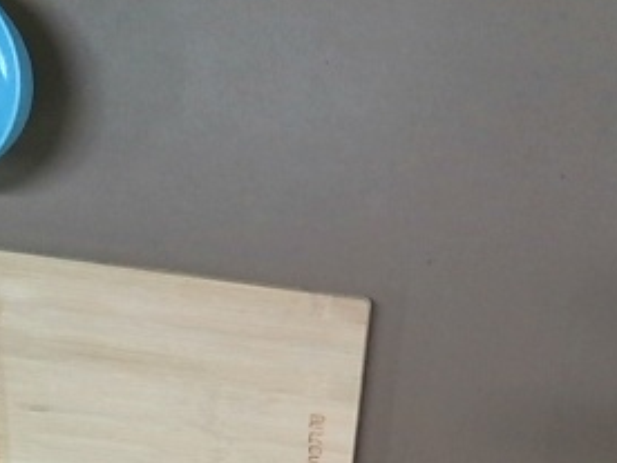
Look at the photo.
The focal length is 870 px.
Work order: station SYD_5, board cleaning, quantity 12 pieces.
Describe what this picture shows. It shows a plain grey-brown surface with the corner of a pale wooden board at the lower left and the edge of a rounded blue object at the upper left.
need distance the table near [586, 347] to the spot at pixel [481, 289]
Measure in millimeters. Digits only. 83
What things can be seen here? A light wooden board and part of a round, shiny blue object are on a grey-brown surface.
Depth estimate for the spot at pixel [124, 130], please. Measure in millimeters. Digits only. 621
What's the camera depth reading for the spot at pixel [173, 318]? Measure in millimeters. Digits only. 613
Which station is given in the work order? The station given is SYD_5.
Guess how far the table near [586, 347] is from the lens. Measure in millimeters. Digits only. 572
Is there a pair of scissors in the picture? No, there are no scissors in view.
